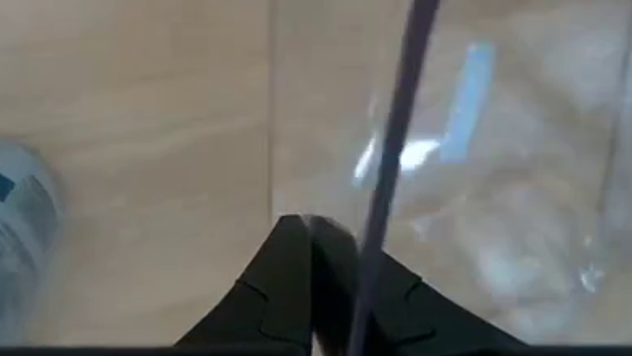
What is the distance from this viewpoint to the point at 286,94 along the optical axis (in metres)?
0.20

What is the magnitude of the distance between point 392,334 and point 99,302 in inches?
7.04

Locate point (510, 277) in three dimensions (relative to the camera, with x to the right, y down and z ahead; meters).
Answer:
(0.094, 0.048, 0.268)

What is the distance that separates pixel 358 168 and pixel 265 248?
0.14 m

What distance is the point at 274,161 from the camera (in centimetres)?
20.9

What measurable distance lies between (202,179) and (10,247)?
8.0 centimetres

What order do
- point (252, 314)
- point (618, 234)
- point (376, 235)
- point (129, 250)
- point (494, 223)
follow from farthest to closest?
point (618, 234)
point (494, 223)
point (376, 235)
point (129, 250)
point (252, 314)

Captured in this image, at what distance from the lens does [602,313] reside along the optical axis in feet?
0.97

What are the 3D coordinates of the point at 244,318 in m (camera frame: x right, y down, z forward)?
(-0.009, 0.017, 0.064)

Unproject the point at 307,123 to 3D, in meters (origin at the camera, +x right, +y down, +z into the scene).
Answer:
(-0.004, -0.022, 0.207)

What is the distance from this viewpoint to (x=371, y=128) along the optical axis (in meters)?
0.21

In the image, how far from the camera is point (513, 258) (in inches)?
10.39

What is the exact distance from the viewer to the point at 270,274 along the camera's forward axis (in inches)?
3.00

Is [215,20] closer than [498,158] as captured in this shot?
Yes

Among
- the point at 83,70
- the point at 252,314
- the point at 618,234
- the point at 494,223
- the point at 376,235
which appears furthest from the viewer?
the point at 618,234

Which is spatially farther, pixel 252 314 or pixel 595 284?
pixel 595 284

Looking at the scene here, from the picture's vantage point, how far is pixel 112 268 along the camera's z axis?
0.674ft

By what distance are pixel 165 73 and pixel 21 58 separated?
49 millimetres

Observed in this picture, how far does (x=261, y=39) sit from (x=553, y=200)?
16.0 cm

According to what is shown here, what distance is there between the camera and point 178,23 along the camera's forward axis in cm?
17.9

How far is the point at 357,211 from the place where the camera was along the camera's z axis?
0.743ft

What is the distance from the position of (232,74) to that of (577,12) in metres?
0.15

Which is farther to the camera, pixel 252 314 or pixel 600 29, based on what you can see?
pixel 600 29
